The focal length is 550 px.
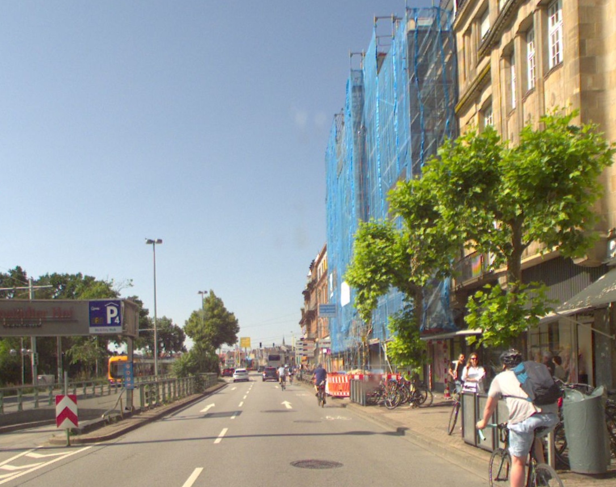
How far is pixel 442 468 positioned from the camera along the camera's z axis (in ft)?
26.5

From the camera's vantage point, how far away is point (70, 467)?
8.37 meters

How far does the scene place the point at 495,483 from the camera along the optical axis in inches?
276

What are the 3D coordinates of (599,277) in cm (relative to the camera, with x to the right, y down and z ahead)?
(667, 89, 1350)

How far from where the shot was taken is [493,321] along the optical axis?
12.0 meters

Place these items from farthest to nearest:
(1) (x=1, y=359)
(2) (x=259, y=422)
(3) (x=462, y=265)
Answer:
(1) (x=1, y=359), (3) (x=462, y=265), (2) (x=259, y=422)

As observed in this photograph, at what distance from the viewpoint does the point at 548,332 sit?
58.8 feet

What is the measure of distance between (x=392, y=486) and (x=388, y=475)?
31.4 inches

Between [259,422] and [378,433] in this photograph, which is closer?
[378,433]

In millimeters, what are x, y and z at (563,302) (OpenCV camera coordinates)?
(5829, 1446, 13280)

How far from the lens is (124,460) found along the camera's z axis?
8.90 m

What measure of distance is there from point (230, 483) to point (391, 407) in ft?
40.6

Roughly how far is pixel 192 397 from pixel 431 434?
69.5 feet

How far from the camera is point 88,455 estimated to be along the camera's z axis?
32.2 ft

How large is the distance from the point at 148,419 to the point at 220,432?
5.30 meters

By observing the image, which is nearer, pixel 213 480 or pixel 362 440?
pixel 213 480

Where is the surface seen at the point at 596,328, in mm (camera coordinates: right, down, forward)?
(6636, 2037, 13308)

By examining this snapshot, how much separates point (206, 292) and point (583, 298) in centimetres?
6792

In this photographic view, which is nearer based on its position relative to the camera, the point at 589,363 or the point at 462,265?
the point at 589,363

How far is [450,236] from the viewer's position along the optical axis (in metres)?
10.9

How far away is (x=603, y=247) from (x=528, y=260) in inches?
112

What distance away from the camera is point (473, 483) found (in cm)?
705

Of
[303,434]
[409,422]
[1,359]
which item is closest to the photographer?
[303,434]
